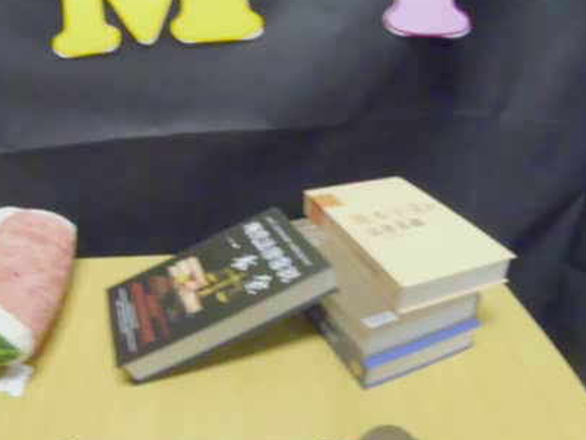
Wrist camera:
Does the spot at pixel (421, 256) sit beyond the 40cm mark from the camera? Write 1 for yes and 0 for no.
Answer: 1
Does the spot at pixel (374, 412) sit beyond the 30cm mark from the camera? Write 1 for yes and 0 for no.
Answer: 1
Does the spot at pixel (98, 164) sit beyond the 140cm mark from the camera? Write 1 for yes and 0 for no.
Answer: 0
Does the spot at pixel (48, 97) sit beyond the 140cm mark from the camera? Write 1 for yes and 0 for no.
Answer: 0
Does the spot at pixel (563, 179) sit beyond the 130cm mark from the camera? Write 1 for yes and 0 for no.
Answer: 0
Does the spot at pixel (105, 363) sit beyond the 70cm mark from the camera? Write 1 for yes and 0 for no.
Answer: 0
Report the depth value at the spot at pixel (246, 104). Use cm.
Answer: 77.1
